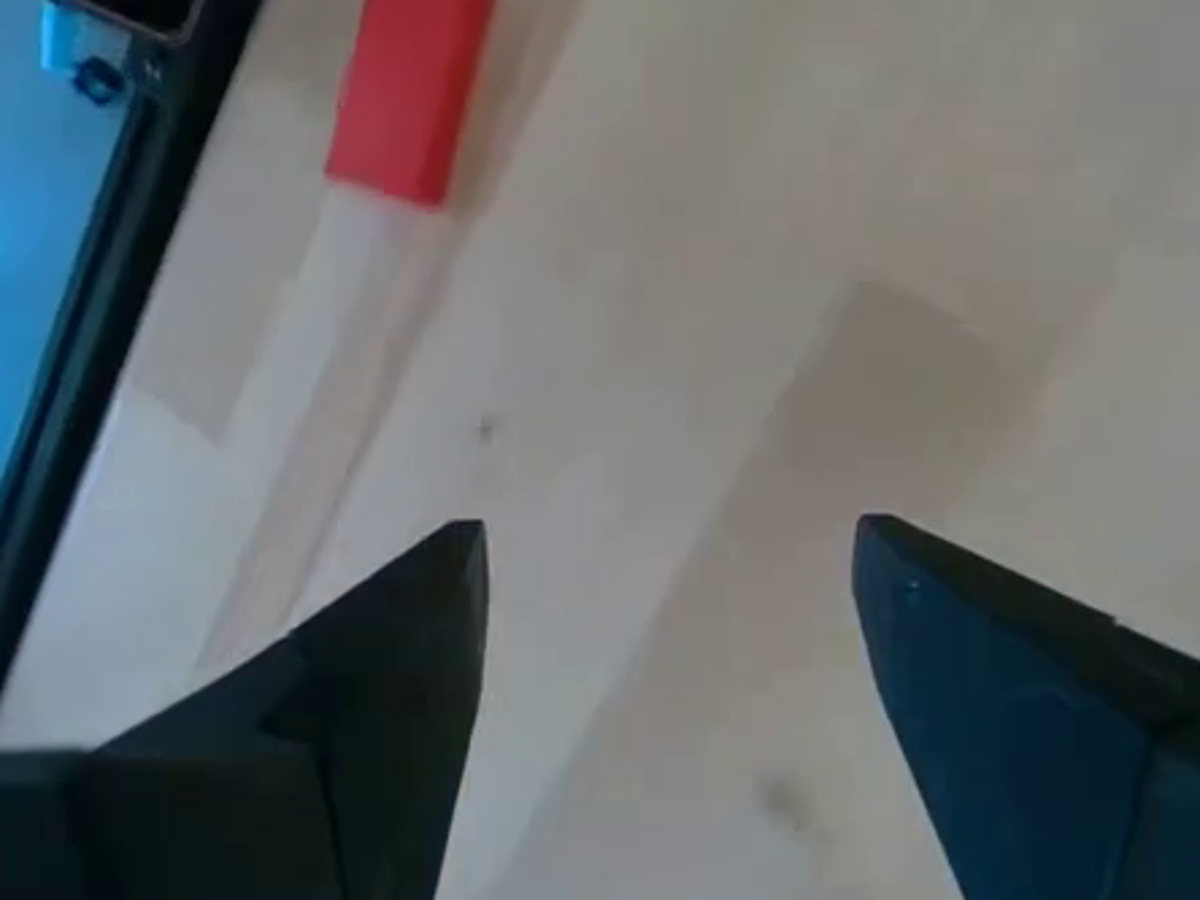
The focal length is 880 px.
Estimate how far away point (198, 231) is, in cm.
28.5
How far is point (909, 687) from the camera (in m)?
0.094
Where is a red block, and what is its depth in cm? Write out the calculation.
Location: (406, 77)
Endpoints: (350, 64), (470, 93)
Span in pixels = √((470 − 350)² + (93 − 64)²) = 123 px
True span ≈ 3.5 cm
Distance = focal length × true span / span in pixels = 880 × 3.5 / 123 = 25.0 cm
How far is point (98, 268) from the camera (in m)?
0.292
